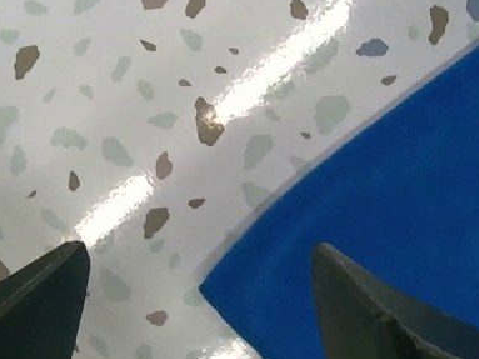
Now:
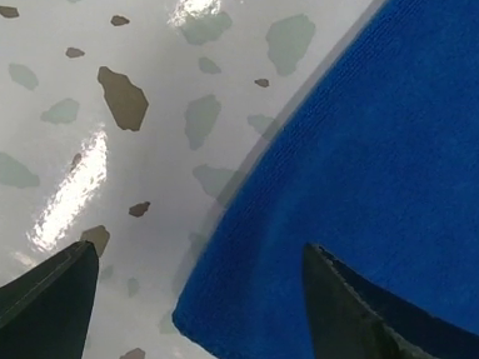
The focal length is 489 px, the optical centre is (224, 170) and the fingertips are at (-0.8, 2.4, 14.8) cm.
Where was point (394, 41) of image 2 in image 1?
[403, 127]
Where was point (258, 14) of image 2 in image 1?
[314, 88]
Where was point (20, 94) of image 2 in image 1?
[139, 101]
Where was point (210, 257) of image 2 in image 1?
[239, 250]
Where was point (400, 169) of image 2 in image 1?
[391, 220]
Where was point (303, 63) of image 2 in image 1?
[337, 129]
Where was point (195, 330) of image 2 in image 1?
[214, 301]
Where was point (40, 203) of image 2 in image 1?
[128, 179]
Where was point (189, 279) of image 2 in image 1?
[218, 264]
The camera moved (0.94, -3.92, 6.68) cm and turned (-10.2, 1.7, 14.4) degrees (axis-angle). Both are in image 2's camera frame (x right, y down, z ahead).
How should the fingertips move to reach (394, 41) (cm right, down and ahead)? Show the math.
Match in image 1: (403, 127)
Lens distortion: small
With the camera's turn undone = (403, 127) rotated by (10.2, -1.7, -14.4) degrees = (366, -5)
Parallax in y = -5 − 41 = -46 px
Pixels from centre = -5 − 170 = -175 px
Depth = (focal length × move down − pixels from centre × move ahead) / parallax = (489 × (-3.92) − (-175) × 6.68) / (-46) = (-1916.88 − (-1169)) / (-46) = -747.88 / (-46) = 16.3 cm
Right of the camera = (x − centre x) × depth / focal length = (394 − 224) × 16.3 / 489 = 5.7 cm
Down from the camera = (y − centre y) × depth / focal length = (41 − 170) × 16.3 / 489 = -4.3 cm
From the fingertips = (right, down, depth) − fingertips = (5.7, -4.3, 16.3) − (-0.8, 2.4, 14.8) = (6.5, -6.7, 1.5) cm
Between the fingers? no
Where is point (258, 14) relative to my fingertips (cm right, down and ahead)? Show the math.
Match in image 1: (314, 88)
Lens distortion: small
With the camera's turn undone = (314, 88) rotated by (10.2, -1.7, -14.4) degrees = (268, -23)
Parallax in y = -23 − 14 = -37 px
Pixels from centre = -23 − 170 = -193 px
Depth = (focal length × move down − pixels from centre × move ahead) / parallax = (489 × (-3.92) − (-193) × 6.68) / (-37) = (-1916.88 − (-1289.24)) / (-37) = -627.64 / (-37) = 17.0 cm
Right of the camera = (x − centre x) × depth / focal length = (258 − 224) × 17.0 / 489 = 1.2 cm
Down from the camera = (y − centre y) × depth / focal length = (14 − 170) × 17.0 / 489 = -5.4 cm
From the fingertips = (right, down, depth) − fingertips = (1.2, -5.4, 17.0) − (-0.8, 2.4, 14.8) = (2.0, -7.8, 2.2) cm
Between the fingers? no
